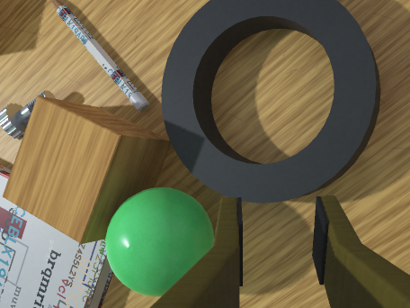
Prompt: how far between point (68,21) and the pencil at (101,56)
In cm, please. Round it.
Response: 4

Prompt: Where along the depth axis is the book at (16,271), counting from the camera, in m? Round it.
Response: 0.32

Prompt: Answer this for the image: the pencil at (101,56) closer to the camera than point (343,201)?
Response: No.

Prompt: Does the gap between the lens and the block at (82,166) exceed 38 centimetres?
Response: No.

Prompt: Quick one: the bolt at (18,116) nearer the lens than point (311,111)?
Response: No.

